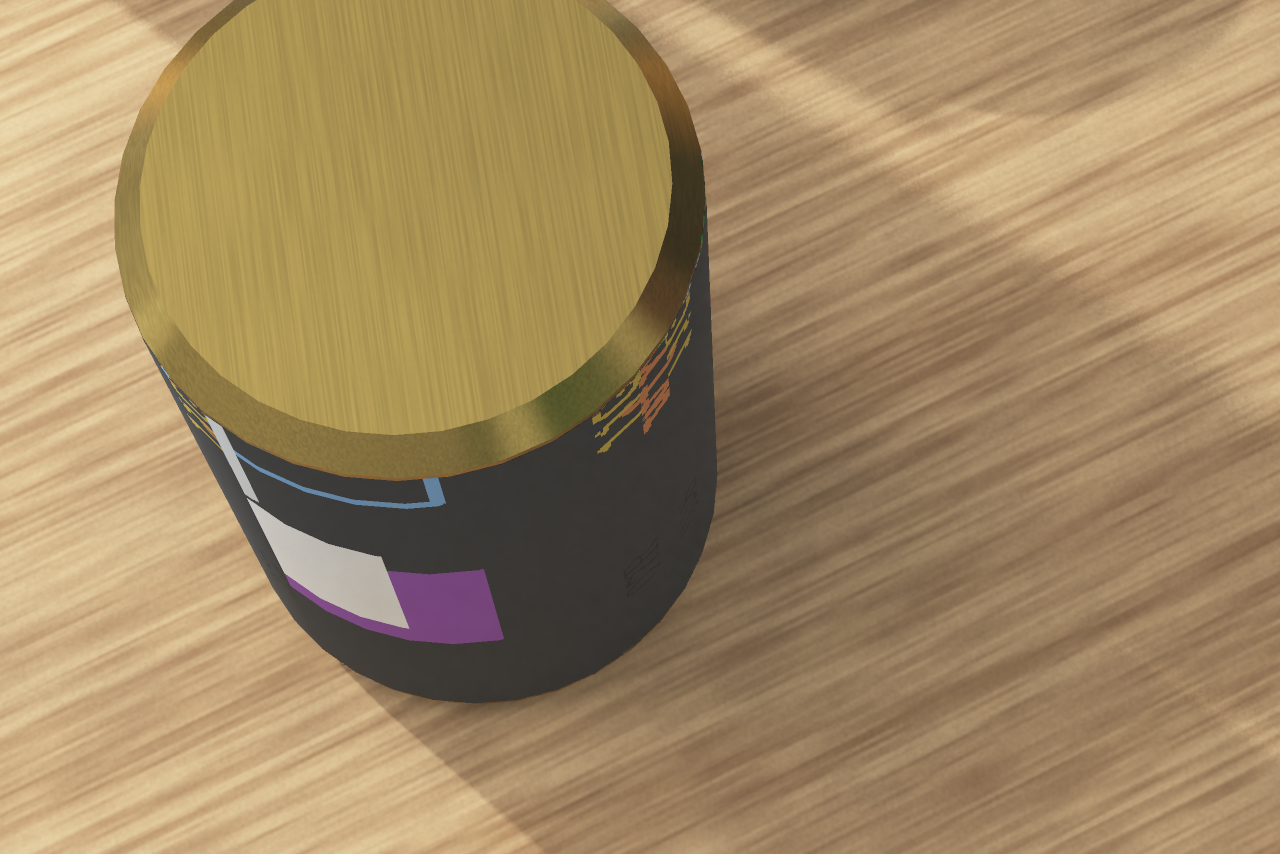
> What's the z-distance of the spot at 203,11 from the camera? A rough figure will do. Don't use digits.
nineteen inches
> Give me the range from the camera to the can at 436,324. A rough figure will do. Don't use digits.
fourteen inches
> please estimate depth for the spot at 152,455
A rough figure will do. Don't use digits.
eighteen inches
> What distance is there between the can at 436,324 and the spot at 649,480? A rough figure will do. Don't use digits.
two inches
